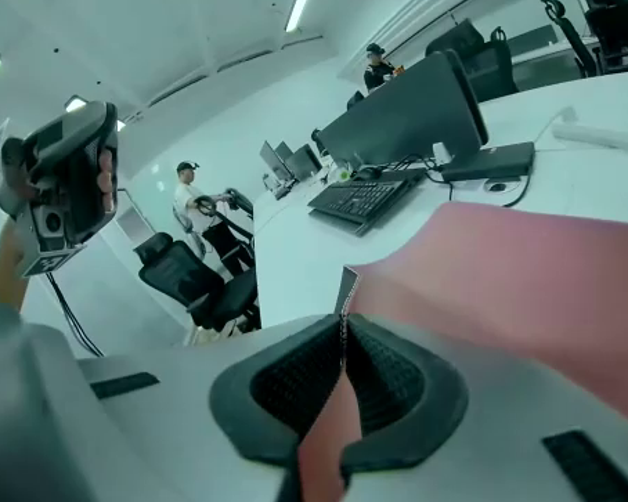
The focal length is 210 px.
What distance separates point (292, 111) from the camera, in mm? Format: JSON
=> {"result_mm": 3498}
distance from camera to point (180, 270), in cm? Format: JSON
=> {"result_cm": 160.2}
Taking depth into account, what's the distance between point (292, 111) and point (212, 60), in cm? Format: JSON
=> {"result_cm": 176.8}
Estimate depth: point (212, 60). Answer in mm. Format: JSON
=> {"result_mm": 2551}
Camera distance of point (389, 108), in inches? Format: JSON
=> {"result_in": 18.1}
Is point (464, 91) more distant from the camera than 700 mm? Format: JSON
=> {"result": false}
